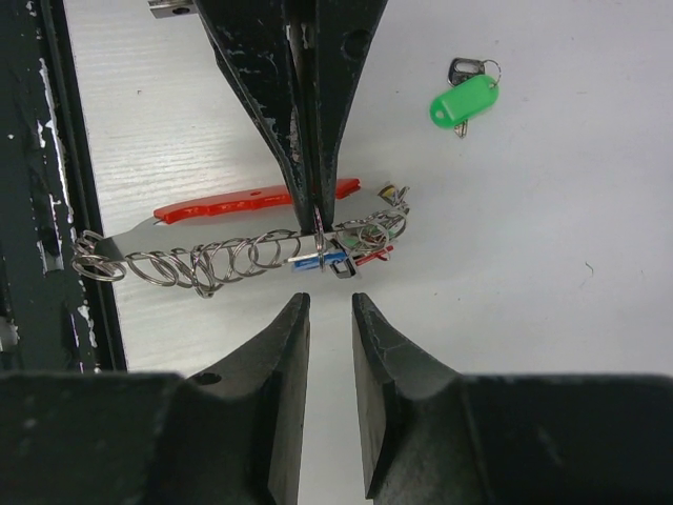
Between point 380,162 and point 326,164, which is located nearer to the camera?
point 326,164

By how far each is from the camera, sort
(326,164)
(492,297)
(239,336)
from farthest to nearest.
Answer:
1. (492,297)
2. (239,336)
3. (326,164)

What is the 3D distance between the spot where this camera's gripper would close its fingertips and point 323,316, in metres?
0.106

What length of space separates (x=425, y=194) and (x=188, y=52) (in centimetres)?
17.0

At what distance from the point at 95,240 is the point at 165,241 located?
0.034 m

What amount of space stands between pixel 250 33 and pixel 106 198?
0.183m

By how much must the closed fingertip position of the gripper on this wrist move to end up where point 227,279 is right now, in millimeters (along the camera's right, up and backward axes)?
(-45, 6, -26)

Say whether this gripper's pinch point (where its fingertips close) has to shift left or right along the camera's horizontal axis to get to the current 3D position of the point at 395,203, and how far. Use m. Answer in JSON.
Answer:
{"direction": "right", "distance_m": 0.029}

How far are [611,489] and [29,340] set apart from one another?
0.908 ft

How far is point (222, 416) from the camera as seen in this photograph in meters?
0.042

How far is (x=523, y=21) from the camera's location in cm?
27.8

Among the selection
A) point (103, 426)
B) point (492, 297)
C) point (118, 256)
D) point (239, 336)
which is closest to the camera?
point (103, 426)

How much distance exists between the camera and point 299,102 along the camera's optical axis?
12.1 centimetres

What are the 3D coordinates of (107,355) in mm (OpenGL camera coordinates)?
(-131, -58, -234)

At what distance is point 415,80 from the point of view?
26.6cm

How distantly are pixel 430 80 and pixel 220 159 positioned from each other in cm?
14.5

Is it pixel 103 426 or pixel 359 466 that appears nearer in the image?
pixel 103 426

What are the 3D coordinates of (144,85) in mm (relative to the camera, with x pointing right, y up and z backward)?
(-114, 100, -242)

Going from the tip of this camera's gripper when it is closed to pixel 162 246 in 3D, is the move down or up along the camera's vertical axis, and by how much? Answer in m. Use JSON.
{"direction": "up", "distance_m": 0.020}

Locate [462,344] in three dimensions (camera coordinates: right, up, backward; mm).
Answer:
(81, -59, -265)

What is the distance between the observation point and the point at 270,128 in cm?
12.3

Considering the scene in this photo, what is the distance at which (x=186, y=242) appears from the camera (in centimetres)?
17.7

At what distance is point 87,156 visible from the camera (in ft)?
0.775

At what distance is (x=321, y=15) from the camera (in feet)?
0.316

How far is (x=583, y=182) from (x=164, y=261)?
27.1 centimetres

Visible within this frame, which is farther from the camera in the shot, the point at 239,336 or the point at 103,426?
the point at 239,336

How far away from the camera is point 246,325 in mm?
246
